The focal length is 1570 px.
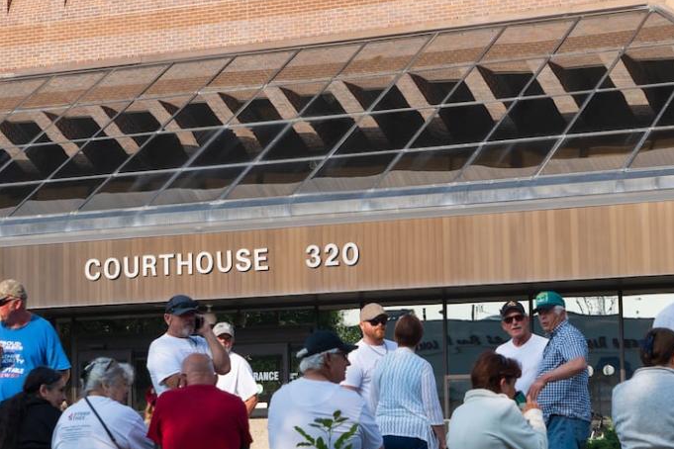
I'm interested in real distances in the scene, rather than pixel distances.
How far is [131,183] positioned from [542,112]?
609 centimetres

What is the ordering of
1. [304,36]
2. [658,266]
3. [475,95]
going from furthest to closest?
[304,36], [475,95], [658,266]

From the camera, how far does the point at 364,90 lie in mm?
24371

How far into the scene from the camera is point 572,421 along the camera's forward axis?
1032 centimetres

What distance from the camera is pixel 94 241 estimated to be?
871 inches

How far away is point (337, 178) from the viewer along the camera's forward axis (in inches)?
856

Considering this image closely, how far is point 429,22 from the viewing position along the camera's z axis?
1051 inches

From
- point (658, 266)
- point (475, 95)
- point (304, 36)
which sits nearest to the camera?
point (658, 266)

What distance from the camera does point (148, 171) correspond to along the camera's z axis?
23427 millimetres

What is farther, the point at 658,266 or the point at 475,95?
the point at 475,95

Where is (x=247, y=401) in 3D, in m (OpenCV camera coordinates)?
(-0.70, 1.39, 12.33)

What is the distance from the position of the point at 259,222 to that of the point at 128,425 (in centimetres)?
1306

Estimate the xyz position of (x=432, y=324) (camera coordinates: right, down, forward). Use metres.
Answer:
(1.36, 1.43, 22.45)

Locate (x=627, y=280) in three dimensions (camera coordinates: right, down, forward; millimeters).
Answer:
(3950, 760, 21383)

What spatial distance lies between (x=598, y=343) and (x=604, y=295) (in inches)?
26.6

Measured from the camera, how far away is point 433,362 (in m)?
22.5

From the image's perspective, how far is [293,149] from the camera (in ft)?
75.1

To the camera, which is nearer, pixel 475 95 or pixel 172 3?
pixel 475 95

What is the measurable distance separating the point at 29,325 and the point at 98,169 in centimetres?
1397

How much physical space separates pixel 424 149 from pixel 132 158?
4.81m

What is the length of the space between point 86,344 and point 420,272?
6.23 m

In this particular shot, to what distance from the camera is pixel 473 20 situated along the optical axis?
86.7 ft

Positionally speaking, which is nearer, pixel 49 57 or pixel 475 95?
pixel 475 95
